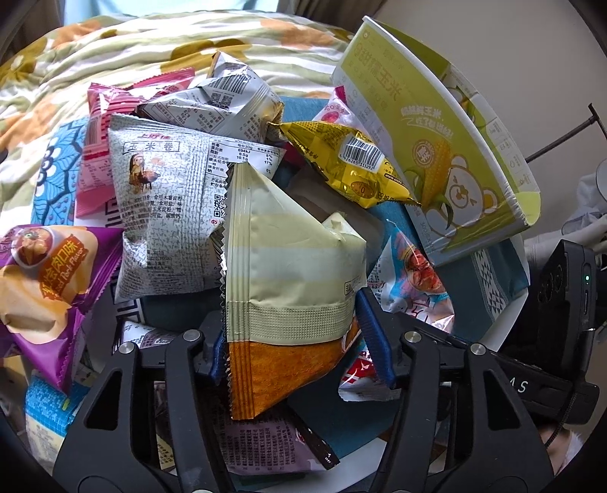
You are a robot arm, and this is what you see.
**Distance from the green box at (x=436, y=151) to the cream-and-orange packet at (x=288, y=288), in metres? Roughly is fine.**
~0.20m.

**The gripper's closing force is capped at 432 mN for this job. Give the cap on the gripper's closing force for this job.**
The closing force is capped at 432 mN.

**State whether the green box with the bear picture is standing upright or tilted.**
Tilted

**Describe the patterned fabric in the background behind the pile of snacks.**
It is a striped, floral fabric in white, green, yellow and orange, which looks like bedding.

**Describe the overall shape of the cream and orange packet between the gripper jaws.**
Roughly triangular, like a pyramid

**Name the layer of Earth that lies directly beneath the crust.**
The mantle

